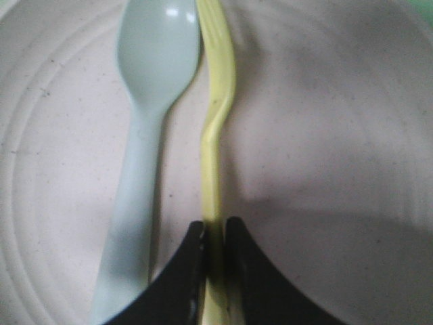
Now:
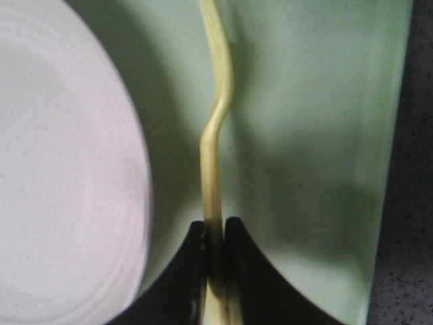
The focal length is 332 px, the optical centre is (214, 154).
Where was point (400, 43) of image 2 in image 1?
out of view
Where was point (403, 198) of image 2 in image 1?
out of view
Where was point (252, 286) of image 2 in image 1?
on the gripper
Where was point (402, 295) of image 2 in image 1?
out of view
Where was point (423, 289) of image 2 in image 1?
out of view
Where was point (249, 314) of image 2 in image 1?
on the gripper
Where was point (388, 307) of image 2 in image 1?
out of view
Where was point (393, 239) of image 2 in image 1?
out of view
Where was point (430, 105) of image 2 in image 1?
out of view
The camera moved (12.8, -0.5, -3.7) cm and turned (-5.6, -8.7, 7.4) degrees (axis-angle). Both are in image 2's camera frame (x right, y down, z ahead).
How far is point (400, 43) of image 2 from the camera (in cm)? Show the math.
In image 1: out of view, so can't triangulate
Depth ≈ 11.8 cm
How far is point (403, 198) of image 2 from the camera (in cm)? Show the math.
In image 1: out of view, so can't triangulate
Depth ≈ 13.2 cm
